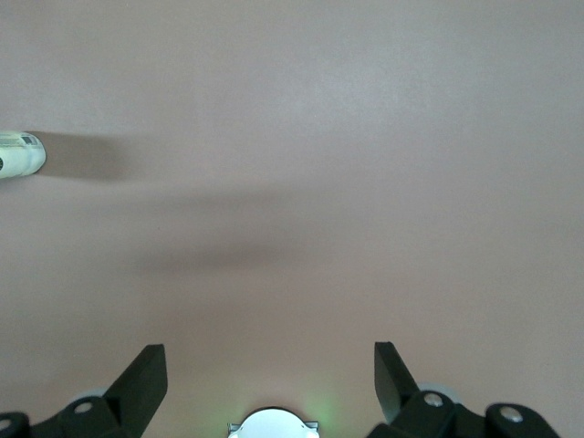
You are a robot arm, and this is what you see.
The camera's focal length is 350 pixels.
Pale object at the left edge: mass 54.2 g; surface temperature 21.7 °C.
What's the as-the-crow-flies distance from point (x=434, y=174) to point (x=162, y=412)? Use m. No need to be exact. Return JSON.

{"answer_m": 0.71}

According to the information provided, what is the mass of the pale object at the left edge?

54.2 g

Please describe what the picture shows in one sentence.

The picture shows a plain, light greyish-beige surface with two black gripper fingers and a white rounded part at the bottom edge, and a pale cylindrical object partly in view at the left edge.

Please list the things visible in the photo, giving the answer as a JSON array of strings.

["pale cylindrical object with dark markings", "two black gripper fingers", "white rounded part between the gripper fingers", "plain light-coloured surface"]

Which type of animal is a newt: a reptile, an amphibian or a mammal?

An amphibian

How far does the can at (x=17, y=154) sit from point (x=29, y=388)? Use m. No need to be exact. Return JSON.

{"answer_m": 0.50}

